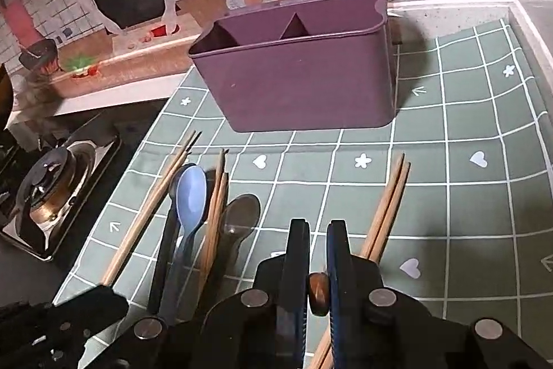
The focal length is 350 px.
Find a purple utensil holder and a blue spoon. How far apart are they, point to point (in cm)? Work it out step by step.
Purple utensil holder: at (298, 73), depth ≈ 29.8 cm
Blue spoon: at (191, 197), depth ≈ 30.6 cm
Difference across the image ≈ 15.0 cm
Depth difference = 30.6 - 29.8 = 0.8 cm
Straight-line distance = √(difference across the image² + depth difference²) = √(15.0² + 0.8²) = 15.0 cm
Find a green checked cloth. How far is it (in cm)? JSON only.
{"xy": [477, 220], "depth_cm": 22.9}
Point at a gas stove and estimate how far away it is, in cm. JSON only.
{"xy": [39, 192], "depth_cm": 35.0}
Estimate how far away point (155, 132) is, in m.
0.407
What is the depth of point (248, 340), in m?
0.069
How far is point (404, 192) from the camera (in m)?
0.266
